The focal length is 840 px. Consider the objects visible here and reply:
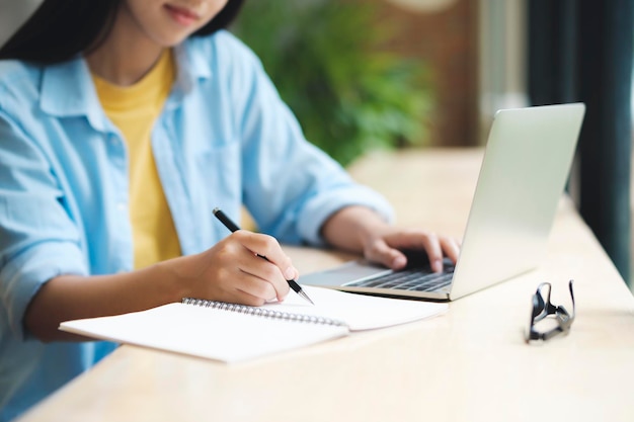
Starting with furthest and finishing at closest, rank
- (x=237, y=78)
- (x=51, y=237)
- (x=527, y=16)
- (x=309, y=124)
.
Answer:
1. (x=309, y=124)
2. (x=527, y=16)
3. (x=237, y=78)
4. (x=51, y=237)

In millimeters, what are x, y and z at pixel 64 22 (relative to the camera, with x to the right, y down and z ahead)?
(-398, -296, 1326)

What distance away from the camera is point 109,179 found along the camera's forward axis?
1343 mm

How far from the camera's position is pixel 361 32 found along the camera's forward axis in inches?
197

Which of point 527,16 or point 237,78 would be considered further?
point 527,16

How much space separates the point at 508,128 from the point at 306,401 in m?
0.41

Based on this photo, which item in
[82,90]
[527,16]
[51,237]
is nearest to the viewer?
[51,237]

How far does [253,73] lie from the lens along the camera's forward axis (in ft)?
5.28

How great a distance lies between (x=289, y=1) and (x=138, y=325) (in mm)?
4476

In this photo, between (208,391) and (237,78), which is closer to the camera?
(208,391)

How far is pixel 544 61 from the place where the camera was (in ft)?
11.0

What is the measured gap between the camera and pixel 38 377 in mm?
1284

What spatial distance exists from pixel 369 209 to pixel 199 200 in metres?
0.30

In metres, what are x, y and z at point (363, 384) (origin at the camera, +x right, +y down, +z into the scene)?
(0.04, 0.14, 0.69)

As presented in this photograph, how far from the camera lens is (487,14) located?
539 centimetres

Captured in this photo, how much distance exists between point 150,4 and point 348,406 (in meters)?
0.87

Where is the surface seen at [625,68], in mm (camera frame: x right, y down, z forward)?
(665, -308, 1818)

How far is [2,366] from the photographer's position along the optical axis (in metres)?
1.27

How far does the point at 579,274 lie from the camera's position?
3.69ft

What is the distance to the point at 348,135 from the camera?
15.7 feet

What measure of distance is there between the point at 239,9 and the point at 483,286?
77cm

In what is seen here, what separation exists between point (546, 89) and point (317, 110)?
5.91ft

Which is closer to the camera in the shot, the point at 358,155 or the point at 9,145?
the point at 9,145
